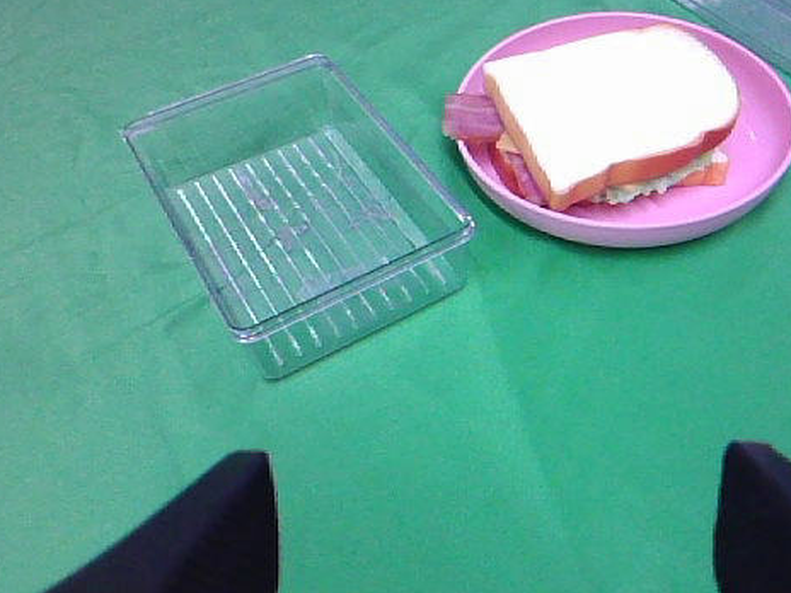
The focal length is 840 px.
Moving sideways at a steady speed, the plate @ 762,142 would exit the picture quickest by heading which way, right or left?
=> right
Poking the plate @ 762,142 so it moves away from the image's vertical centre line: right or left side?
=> left
